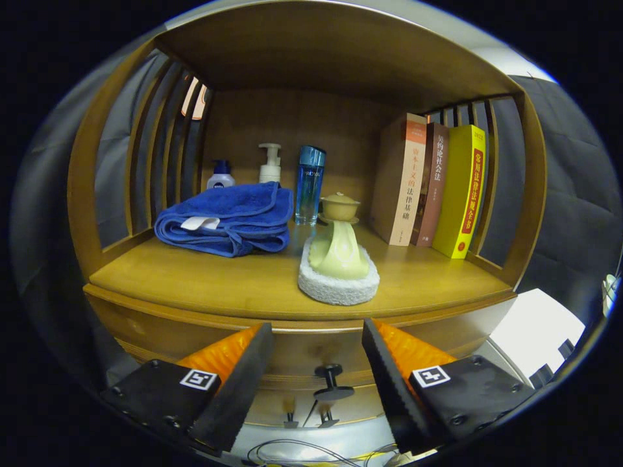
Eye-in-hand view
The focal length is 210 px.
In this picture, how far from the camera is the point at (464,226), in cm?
29.3 cm.
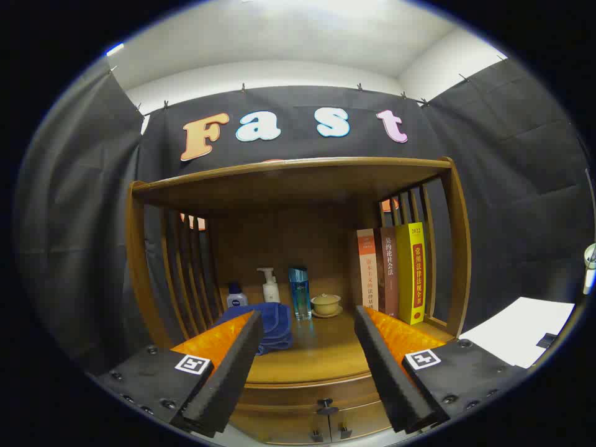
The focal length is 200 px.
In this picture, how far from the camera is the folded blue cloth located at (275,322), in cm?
39.2 cm.
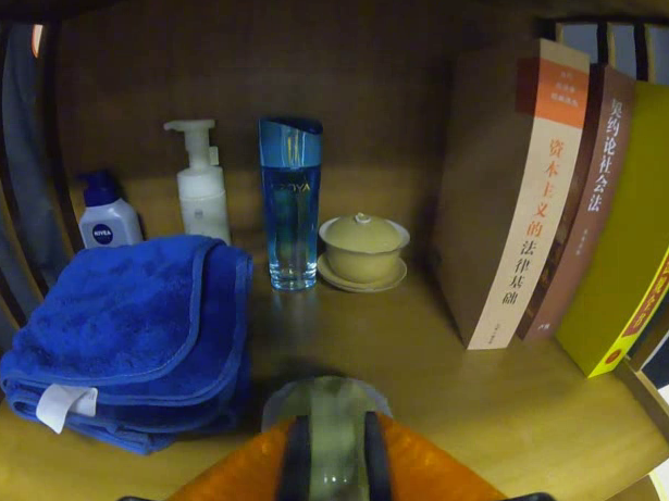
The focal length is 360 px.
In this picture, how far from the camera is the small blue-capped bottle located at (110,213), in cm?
29.8 cm.
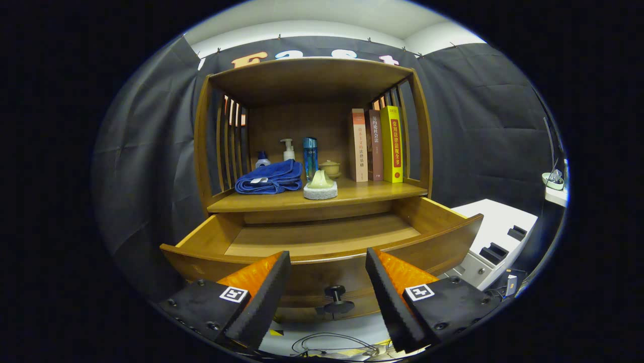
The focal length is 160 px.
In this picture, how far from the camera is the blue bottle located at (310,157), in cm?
61.5 cm.
